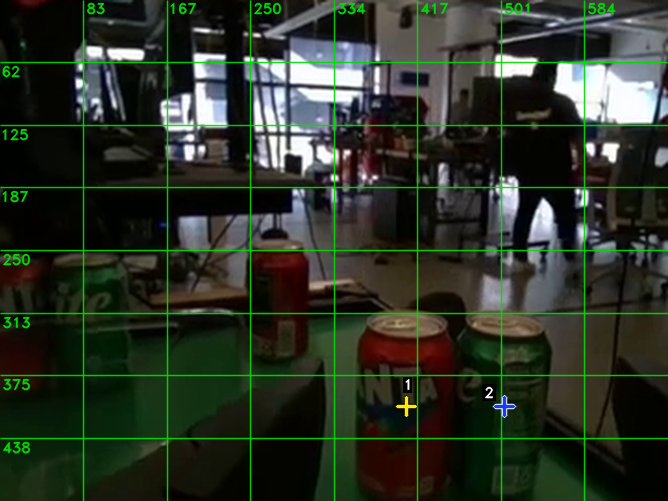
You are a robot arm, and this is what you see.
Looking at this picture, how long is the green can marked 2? 5.0 in
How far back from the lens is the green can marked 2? 15.5 in
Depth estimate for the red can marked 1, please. 15.2 in
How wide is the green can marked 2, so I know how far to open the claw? 2.3 in
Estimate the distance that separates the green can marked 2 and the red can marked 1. 2.5 in
